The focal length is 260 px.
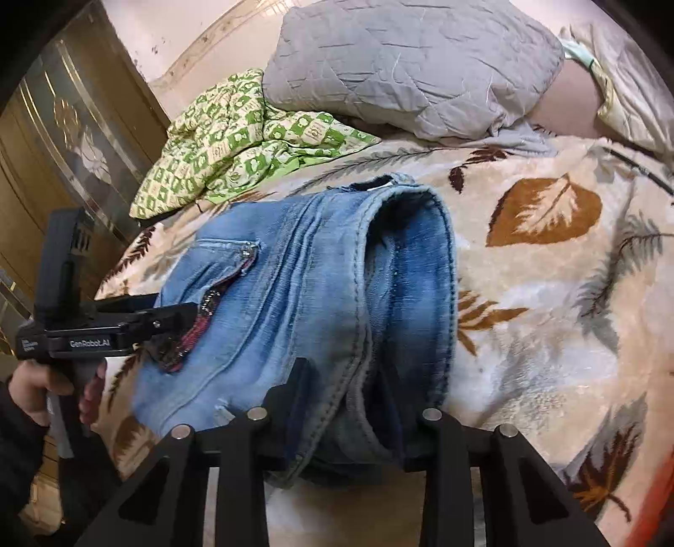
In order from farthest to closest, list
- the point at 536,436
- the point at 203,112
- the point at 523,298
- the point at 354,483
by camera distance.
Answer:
the point at 203,112 → the point at 523,298 → the point at 354,483 → the point at 536,436

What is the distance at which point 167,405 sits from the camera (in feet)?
0.435

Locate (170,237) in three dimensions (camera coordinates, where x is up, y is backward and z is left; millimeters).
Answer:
(125, -450, 358)

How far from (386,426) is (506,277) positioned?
0.479 ft

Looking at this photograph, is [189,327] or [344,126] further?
[344,126]

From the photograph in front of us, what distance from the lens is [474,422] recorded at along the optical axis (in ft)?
0.380

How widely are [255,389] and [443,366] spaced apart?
3.72 inches

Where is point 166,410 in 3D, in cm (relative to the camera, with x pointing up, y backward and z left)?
(-7.5, -13.1, 11.5)

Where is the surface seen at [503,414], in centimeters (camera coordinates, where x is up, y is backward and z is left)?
(-6.1, -10.4, -8.3)

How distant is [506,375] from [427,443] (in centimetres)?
8.7

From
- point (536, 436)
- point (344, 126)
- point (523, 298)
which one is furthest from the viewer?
point (344, 126)

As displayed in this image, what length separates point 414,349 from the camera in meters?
0.122

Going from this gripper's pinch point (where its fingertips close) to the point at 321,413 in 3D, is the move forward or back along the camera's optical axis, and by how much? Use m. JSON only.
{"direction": "back", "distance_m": 0.033}

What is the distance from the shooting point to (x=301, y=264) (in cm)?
13.4

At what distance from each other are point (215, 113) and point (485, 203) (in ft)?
2.031

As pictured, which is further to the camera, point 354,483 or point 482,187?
point 482,187

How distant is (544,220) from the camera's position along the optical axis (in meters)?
0.178

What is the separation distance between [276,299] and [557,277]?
200mm

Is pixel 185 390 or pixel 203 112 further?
pixel 203 112

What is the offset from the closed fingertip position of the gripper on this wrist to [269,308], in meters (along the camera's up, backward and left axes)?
(0.030, -0.011, 0.041)

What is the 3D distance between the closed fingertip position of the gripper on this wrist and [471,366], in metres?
0.078

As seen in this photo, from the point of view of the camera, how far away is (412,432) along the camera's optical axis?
70 mm

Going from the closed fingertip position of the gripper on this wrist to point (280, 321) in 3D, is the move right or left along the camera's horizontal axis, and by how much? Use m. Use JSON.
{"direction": "left", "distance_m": 0.033}

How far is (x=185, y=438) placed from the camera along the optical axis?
0.059 m

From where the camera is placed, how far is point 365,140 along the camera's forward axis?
1.238ft

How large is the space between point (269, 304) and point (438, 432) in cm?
10.8

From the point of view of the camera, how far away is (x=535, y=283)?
0.497 ft
